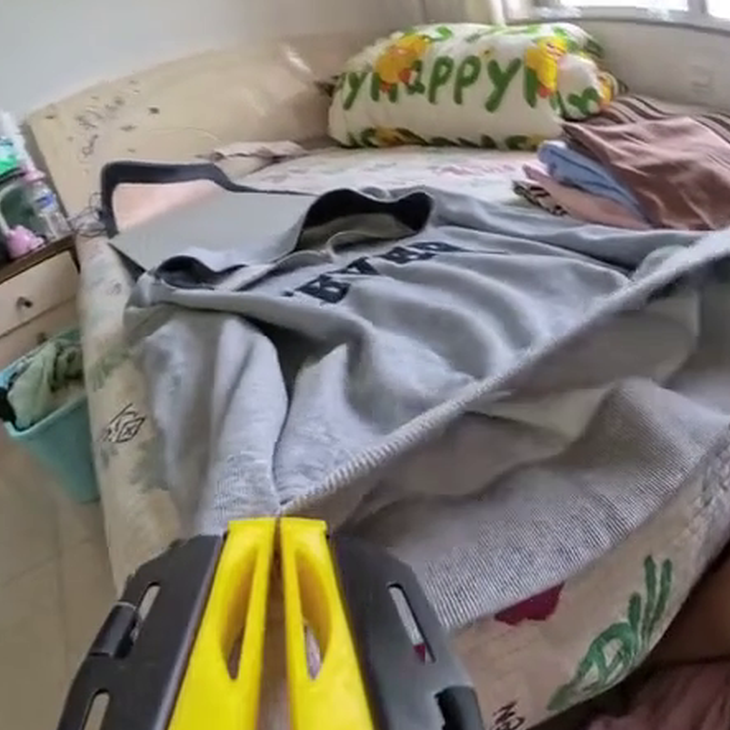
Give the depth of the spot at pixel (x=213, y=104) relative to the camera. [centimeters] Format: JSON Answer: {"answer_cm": 202.3}
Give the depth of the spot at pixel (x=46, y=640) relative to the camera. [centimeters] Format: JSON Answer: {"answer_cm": 65.1}
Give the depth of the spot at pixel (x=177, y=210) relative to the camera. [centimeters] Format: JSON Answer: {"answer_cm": 144.7}
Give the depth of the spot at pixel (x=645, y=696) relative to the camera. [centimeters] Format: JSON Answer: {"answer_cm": 36.6}
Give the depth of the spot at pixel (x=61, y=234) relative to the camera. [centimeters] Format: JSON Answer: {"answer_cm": 156.9}
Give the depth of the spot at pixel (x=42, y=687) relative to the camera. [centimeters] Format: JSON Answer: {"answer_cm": 56.2}
